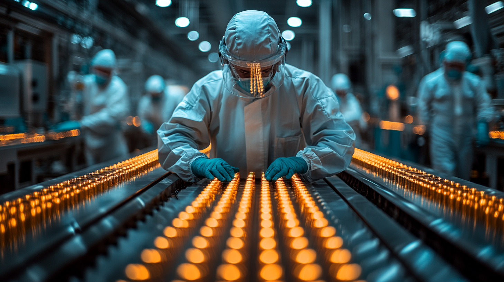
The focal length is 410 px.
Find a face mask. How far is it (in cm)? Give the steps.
Pixel: (247, 83)
Edges: (237, 85), (270, 80)
Apparent size = √((270 − 237)² + (85 − 80)²) = 33 px
Actual size ≈ 11.9 cm
Depth = focal length × actual size ÷ apparent size = 410 × 11.9 ÷ 33 = 147.8 cm
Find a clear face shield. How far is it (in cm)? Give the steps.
Pixel: (253, 73)
Edges: (222, 73), (285, 72)
Apparent size = √((285 − 222)² + (73 − 72)²) = 63 px
Actual size ≈ 22.4 cm
Depth = focal length × actual size ÷ apparent size = 410 × 22.4 ÷ 63 = 145.8 cm
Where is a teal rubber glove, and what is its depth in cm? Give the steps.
Pixel: (213, 168)
Edges: (191, 165), (239, 170)
Apparent size = √((239 − 191)² + (170 − 165)²) = 48 px
Actual size ≈ 16.6 cm
Depth = focal length × actual size ÷ apparent size = 410 × 16.6 ÷ 48 = 141.8 cm
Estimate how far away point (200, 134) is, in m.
1.639
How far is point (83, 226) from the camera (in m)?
0.948
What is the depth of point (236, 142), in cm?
160.7
